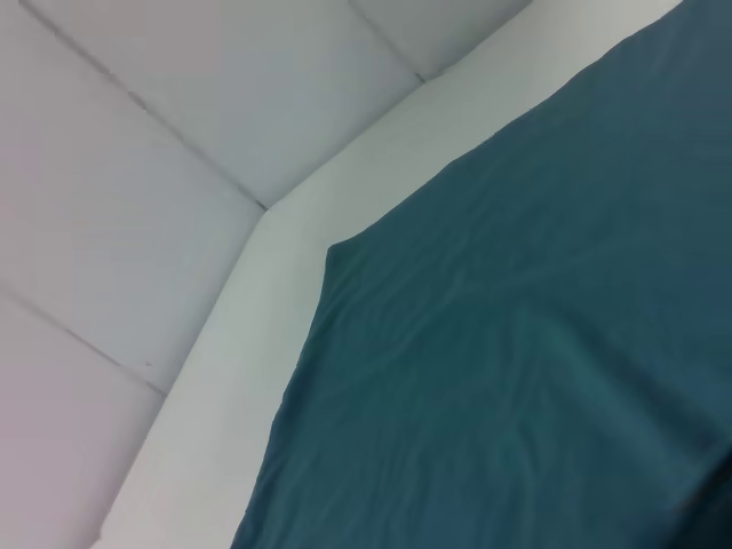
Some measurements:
[request] Estimate depth: point (x=520, y=412).
[reply] 39.1 cm
[request] Is it point (x=440, y=208) or point (x=101, y=161) that's farther from the camera?
[reply] point (x=101, y=161)
[request] Depth reading at point (x=167, y=257)?
[reply] 105.9 cm
[request] Which is closer to where the photo was taken from, point (x=373, y=130) or point (x=499, y=48)?
[reply] point (x=499, y=48)
[request] For this image, determine the depth of point (x=78, y=18).
[reply] 101.3 cm
